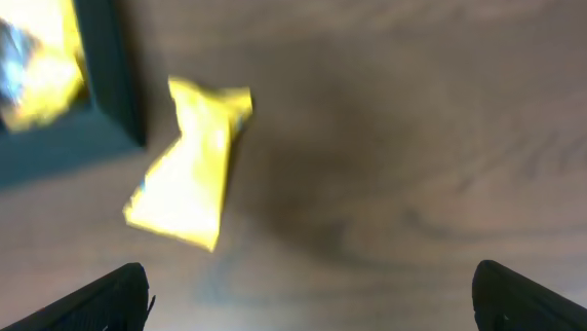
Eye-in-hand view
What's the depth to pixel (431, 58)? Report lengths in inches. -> 12.9 in
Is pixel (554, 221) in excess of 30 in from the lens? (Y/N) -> N
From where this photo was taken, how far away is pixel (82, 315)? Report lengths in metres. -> 0.073 m
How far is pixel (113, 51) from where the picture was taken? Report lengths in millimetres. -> 270 mm
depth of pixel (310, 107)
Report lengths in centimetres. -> 30.1 cm
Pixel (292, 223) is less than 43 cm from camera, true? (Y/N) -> Y
